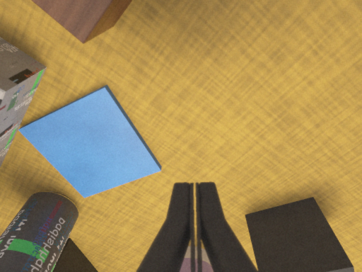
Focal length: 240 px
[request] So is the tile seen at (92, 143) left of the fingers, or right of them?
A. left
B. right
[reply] A. left
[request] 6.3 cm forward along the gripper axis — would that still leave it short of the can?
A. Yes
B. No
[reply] B. No
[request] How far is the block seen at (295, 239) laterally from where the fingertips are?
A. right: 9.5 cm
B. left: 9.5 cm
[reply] A. right: 9.5 cm
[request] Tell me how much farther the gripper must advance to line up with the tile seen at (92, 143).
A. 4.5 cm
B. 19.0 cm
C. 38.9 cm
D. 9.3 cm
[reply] D. 9.3 cm
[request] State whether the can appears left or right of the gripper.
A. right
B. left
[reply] B. left
